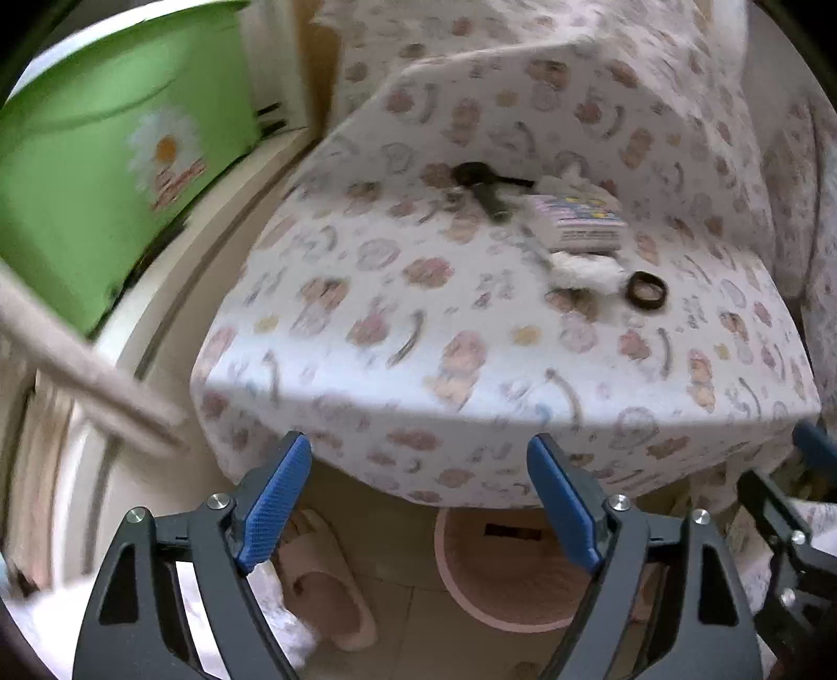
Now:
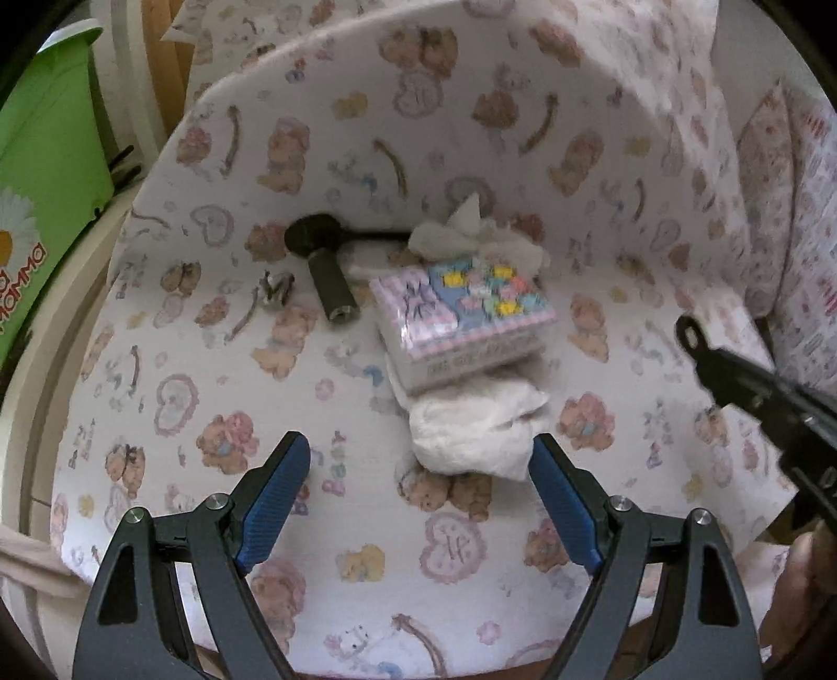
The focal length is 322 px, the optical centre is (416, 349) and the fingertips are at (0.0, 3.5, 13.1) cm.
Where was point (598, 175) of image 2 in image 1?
[650, 158]
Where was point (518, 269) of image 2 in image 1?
[604, 202]
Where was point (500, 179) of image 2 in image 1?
[590, 154]
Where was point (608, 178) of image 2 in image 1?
[657, 160]
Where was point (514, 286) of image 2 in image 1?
[603, 208]
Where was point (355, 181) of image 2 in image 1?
[503, 145]
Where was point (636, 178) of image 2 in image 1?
[675, 161]
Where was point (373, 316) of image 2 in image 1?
[517, 221]
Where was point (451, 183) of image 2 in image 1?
[560, 154]
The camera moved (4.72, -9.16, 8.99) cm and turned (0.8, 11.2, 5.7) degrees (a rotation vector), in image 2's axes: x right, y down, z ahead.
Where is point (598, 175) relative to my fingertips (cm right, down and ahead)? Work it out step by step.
In image 1: (650, 158)
Lens distortion: too large to triangulate
Depth by eye ≈ 15.7 cm
Right of the camera ≈ 11.4 cm
Down from the camera ≈ -10.9 cm
From the fingertips = (right, down, depth) - fingertips = (11.4, -10.9, 15.7) - (0.0, 3.5, 13.1) = (11.4, -14.4, 2.6) cm
Is that point where the fingertips would close? no
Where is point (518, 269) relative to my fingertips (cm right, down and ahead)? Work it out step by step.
In image 1: (604, 202)
Lens distortion: too large to triangulate
Depth by eye ≈ 17.6 cm
Right of the camera ≈ 5.9 cm
Down from the camera ≈ -4.6 cm
From the fingertips = (right, down, depth) - fingertips = (5.9, -4.6, 17.6) - (0.0, 3.5, 13.1) = (5.9, -8.1, 4.5) cm
Is that point where the fingertips would close? no
